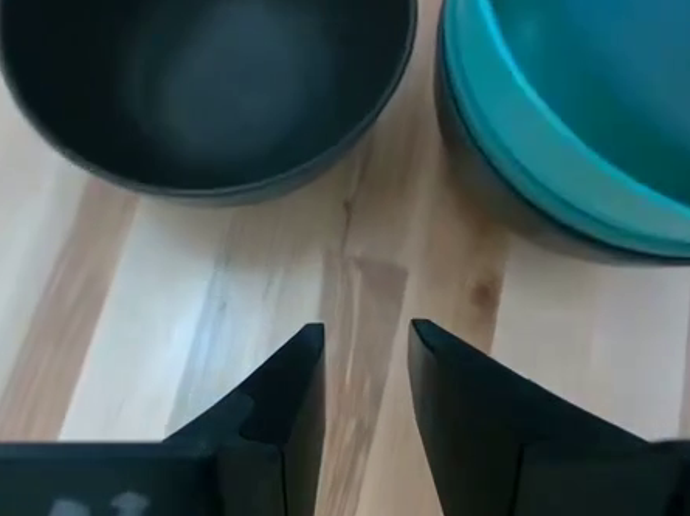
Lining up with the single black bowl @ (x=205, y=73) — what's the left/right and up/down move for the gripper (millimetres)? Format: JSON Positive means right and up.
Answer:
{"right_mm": -64, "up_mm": 56}
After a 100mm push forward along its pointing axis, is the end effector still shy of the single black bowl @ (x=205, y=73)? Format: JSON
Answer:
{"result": true}
